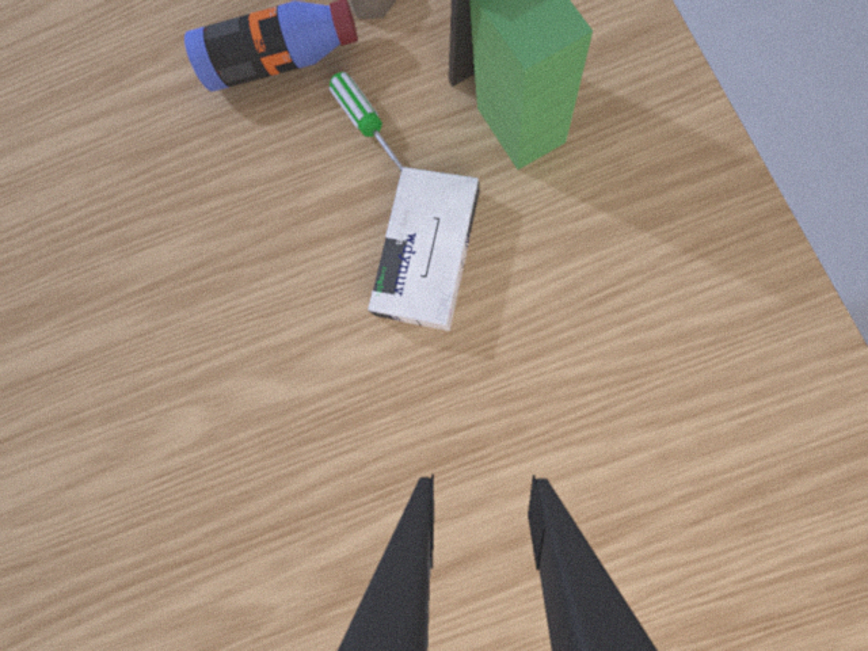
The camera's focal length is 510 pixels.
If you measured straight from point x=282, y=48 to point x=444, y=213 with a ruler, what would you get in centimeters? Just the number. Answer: 18.2
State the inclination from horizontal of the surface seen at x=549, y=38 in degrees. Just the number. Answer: 0
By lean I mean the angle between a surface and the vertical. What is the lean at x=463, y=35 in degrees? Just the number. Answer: 13
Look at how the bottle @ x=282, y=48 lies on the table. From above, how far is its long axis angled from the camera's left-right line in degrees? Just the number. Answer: 11
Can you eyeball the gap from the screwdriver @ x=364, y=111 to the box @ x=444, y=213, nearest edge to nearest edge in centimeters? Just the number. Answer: 0.5
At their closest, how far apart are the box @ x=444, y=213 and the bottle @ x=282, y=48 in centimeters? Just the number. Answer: 11.7
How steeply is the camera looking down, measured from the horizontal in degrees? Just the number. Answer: 78
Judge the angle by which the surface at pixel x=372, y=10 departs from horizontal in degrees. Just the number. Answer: 90
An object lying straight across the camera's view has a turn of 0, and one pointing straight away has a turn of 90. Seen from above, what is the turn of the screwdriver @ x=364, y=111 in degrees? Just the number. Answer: 57
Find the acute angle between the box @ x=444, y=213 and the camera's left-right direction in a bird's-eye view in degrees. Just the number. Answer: 78
